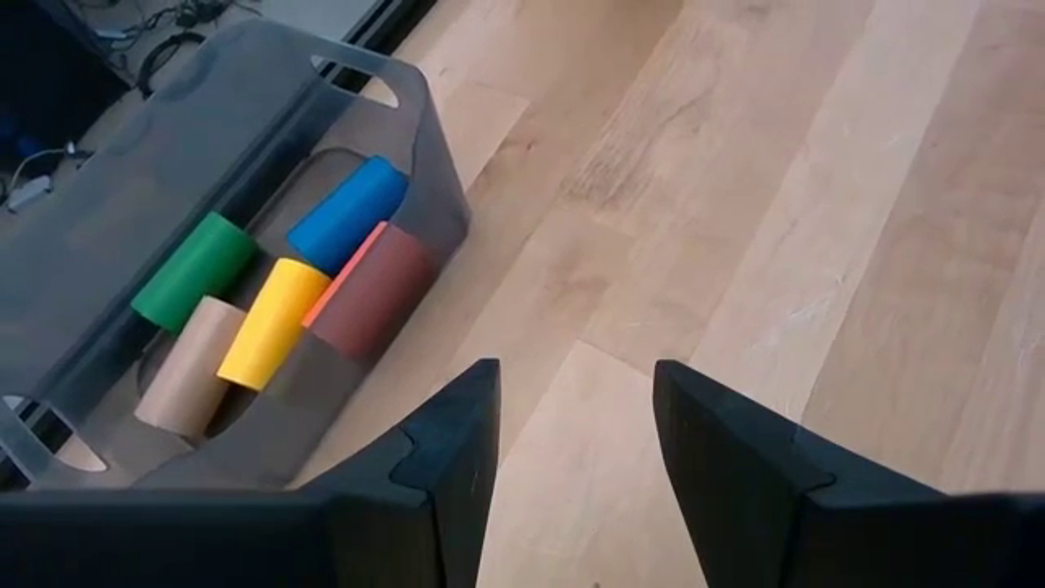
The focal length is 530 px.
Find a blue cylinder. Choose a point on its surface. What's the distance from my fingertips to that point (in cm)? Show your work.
Where the fingertips would meet: at (576, 392), depth ≈ 11.0 cm
Blue cylinder: at (329, 236), depth ≈ 25.2 cm
Ahead = object depth - fingertip depth = 25.2 - 11.0 = 14.2 cm
Right of the fingertips ≈ -10.4 cm
Down from the fingertips ≈ -4.9 cm
Distance = sqrt(ahead^2 + right^2 + down^2) = sqrt(14.2^2 + (-10.4)^2 + (-4.9)^2) = 18.3 cm
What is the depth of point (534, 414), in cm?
22.6
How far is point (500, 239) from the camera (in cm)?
26.7
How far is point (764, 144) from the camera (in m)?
0.257
